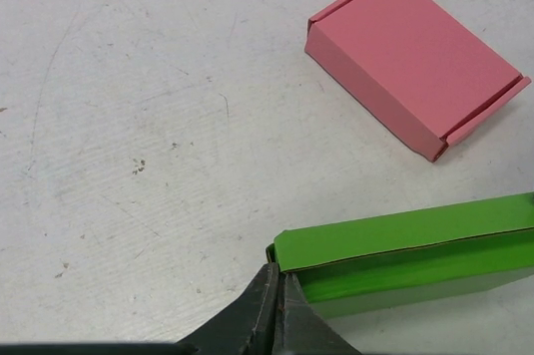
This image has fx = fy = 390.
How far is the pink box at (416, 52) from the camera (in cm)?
27.4
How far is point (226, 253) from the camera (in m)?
0.236
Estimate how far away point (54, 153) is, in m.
0.256
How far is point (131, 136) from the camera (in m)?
0.262
